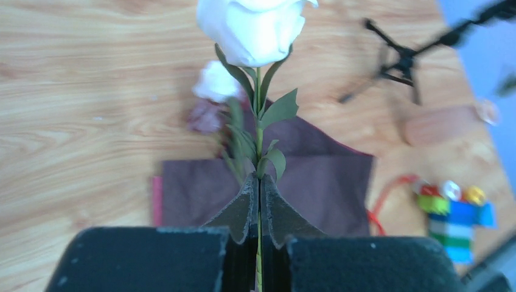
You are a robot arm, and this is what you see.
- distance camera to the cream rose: 10.7 centimetres
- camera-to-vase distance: 42.0 centimetres
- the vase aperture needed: 4.9 centimetres
